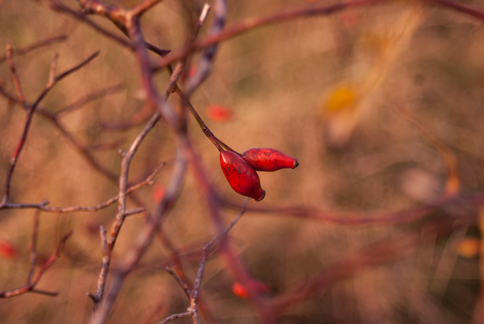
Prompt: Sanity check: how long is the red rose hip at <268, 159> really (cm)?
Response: 2.0 cm

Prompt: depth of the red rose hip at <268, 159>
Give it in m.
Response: 0.119 m

